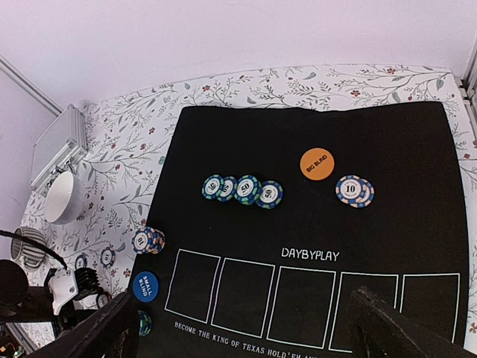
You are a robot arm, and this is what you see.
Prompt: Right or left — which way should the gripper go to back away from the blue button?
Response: right

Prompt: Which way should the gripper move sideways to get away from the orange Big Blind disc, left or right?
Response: left

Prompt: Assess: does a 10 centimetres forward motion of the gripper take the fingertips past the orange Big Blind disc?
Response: no

